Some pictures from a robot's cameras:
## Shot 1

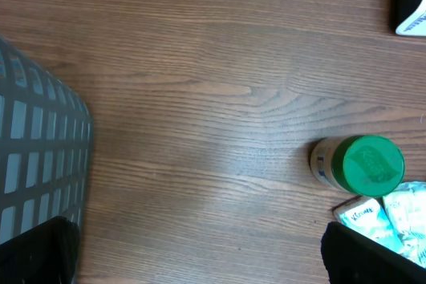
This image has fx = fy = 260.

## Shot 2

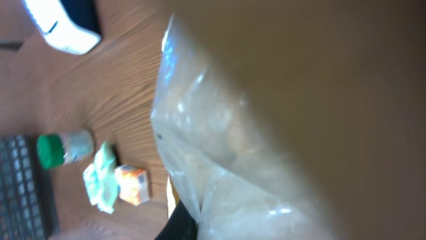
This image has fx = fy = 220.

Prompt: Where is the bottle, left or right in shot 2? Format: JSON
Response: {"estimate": "left"}

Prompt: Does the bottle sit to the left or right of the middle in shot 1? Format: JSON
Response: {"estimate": "right"}

